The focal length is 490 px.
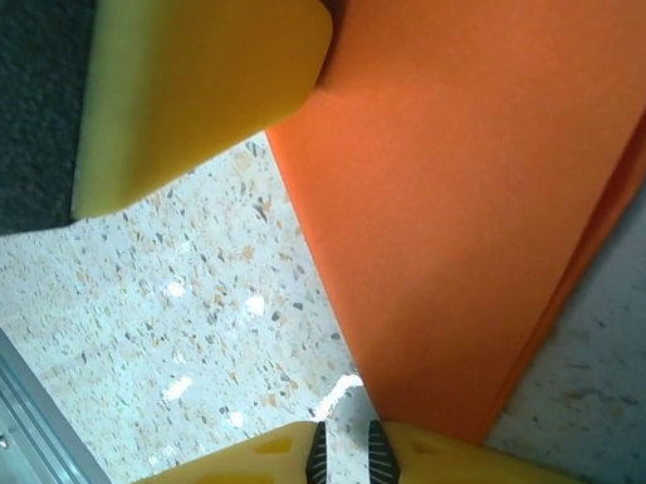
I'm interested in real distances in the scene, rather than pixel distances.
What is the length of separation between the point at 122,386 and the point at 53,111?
5.92 inches

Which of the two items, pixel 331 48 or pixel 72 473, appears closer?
pixel 331 48

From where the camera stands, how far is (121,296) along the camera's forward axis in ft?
0.500

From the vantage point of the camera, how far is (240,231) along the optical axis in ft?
0.336

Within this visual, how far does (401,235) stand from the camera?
7.4 centimetres

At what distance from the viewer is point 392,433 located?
80mm

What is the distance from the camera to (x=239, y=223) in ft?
0.335

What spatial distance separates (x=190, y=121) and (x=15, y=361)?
0.922 ft

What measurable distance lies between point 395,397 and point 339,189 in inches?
1.46

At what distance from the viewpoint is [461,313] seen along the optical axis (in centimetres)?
7.0

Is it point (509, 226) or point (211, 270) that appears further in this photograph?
point (211, 270)

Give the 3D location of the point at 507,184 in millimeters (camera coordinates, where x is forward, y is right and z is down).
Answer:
(60, 23, -7)

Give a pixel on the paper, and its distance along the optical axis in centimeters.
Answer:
(483,182), 6.3 centimeters

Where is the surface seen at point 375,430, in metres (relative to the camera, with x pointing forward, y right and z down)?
(0.084, 0.009, 0.033)

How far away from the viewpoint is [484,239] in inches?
2.54

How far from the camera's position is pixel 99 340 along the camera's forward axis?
17.6cm

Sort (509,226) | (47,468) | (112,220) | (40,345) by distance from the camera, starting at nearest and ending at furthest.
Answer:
(509,226)
(112,220)
(40,345)
(47,468)
